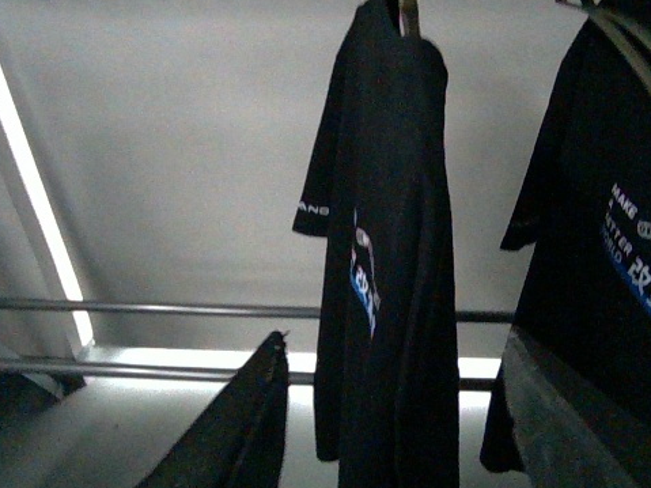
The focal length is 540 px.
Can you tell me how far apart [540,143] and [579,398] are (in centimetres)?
60.2

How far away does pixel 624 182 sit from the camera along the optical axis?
518 mm

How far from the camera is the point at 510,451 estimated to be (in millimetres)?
69

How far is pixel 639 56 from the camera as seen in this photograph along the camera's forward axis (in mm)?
372

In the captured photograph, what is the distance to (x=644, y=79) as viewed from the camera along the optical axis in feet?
1.217

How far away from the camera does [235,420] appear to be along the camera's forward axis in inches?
3.06

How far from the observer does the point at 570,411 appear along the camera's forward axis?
7.6 centimetres

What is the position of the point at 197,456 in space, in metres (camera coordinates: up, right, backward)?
(-0.027, -0.017, -0.072)

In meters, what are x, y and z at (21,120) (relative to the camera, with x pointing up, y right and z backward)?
(0.266, -0.653, -1.158)

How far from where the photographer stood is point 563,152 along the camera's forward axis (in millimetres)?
610

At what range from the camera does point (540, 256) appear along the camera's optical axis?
65.8 cm

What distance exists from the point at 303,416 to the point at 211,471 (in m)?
0.015

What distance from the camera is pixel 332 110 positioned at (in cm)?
50.9

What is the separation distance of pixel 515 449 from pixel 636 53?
0.400 metres

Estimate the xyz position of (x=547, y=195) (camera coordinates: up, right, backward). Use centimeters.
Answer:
(5.9, 26.4, -63.6)
